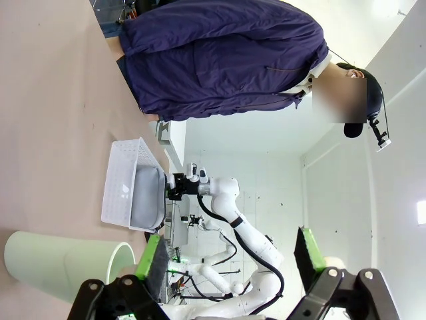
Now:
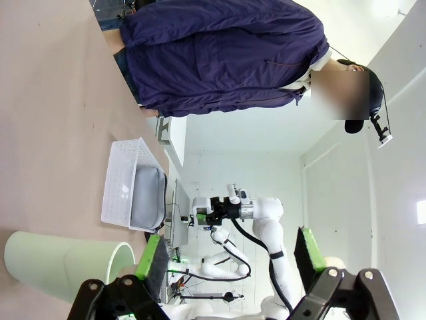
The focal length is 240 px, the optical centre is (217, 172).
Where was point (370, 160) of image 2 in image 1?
[369, 161]
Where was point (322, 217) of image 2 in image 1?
[322, 218]
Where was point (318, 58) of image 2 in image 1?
[318, 62]
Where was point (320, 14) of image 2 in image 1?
[319, 14]
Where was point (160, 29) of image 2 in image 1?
[159, 36]
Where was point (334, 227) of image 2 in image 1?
[334, 228]
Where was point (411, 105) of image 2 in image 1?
[409, 106]
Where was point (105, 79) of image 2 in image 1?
[106, 88]
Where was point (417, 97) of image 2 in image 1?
[415, 97]
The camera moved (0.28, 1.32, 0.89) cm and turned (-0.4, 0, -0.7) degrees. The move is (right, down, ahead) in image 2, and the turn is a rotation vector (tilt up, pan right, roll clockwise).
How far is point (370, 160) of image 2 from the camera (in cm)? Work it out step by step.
Same point in image 1: (369, 161)
Lens distortion: too large to triangulate
Estimated depth ≈ 225.2 cm
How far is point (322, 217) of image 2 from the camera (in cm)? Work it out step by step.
Same point in image 1: (322, 218)
Lens distortion: too large to triangulate
Estimated depth ≈ 315.0 cm
